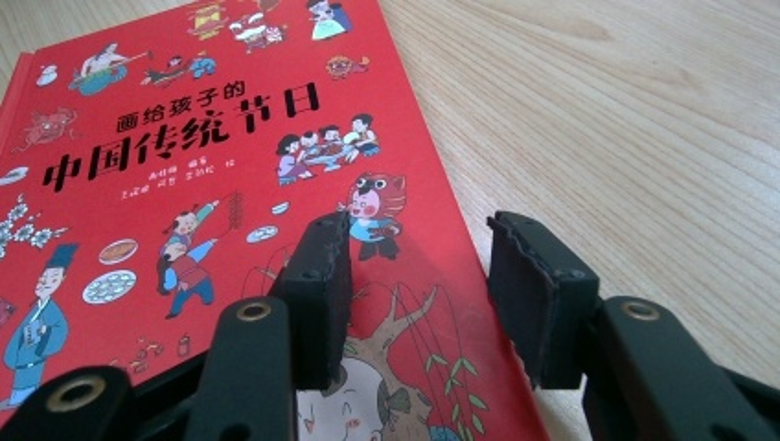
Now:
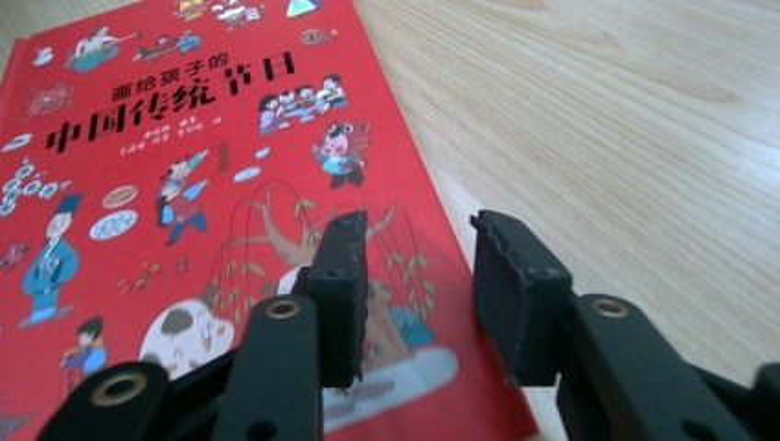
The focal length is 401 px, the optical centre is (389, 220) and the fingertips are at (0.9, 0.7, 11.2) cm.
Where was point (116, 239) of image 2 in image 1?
[111, 306]
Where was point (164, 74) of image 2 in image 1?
[174, 103]
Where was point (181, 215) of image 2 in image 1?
[185, 281]
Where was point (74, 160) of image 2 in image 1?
[71, 202]
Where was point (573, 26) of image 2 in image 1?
[643, 62]
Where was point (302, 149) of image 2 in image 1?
[326, 207]
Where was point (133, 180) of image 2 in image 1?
[134, 232]
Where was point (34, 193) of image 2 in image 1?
[25, 240]
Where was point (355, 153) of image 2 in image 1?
[388, 216]
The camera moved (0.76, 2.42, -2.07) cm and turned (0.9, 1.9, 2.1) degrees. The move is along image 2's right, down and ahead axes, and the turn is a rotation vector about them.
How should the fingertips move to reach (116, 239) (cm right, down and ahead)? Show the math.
In image 1: (111, 306)
Lens distortion: small
Without the rotation = (111, 306) rotated by (-0.9, -1.9, -2.1) degrees = (93, 325)
Disparity in y = 325 − 239 = 86 px
Pixels from centre = 325 − 220 = 105 px
Depth = (focal length × move down − pixels from centre × move ahead) / disparity = (401 × 2.42 − 105 × (-2.07)) / 86 = (970.42 − (-217.35)) / 86 = 1187.77 / 86 = 13.8 cm
Right of the camera = (x − centre x) × depth / focal length = (116 − 389) × 13.8 / 401 = -9.4 cm
Down from the camera = (y − centre y) × depth / focal length = (239 − 220) × 13.8 / 401 = 0.7 cm
From the fingertips = (right, down, depth) − fingertips = (-9.4, 0.7, 13.8) − (0.9, 0.7, 11.2) = (-10.3, 0.0, 2.6) cm
Would the fingertips close on that exact spot? no
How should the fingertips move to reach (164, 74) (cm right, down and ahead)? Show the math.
In image 1: (174, 103)
Lens distortion: small
Without the rotation = (174, 103) rotated by (-0.9, -1.9, -2.1) degrees = (153, 116)
Disparity in y = 116 − 74 = 42 px
Pixels from centre = 116 − 220 = -104 px
Depth = (focal length × move down − pixels from centre × move ahead) / disparity = (401 × 2.42 − (-104) × (-2.07)) / 42 = (970.42 − 215.28) / 42 = 755.14 / 42 = 18.0 cm
Right of the camera = (x − centre x) × depth / focal length = (164 − 389) × 18.0 / 401 = -10.1 cm
Down from the camera = (y − centre y) × depth / focal length = (74 − 220) × 18.0 / 401 = -6.6 cm
From the fingertips = (right, down, depth) − fingertips = (-10.1, -6.6, 18.0) − (0.9, 0.7, 11.2) = (-11.0, -7.3, 6.8) cm
Would the fingertips close on that exact spot? no
